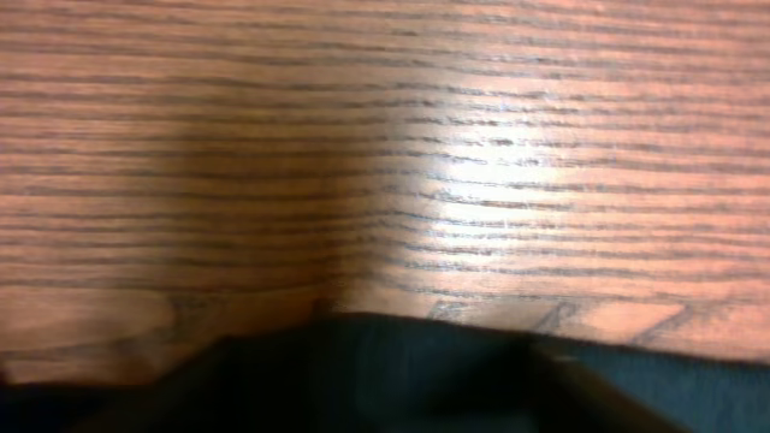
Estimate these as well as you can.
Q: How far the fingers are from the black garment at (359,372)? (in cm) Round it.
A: 1 centimeter
